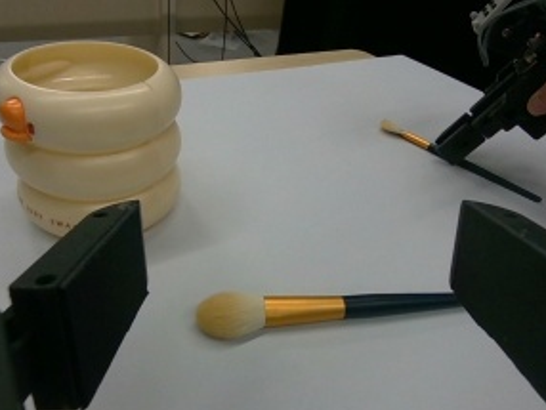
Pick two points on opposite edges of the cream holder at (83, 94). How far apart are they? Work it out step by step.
Actual size ≈ 9.5 cm
Edges: (5, 143), (178, 128)
Apparent size = sqrt((178 - 5)^2 + (143 - 128)^2) = 174 px
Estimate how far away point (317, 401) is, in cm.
19.7
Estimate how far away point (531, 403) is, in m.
0.21
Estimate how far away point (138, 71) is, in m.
0.27
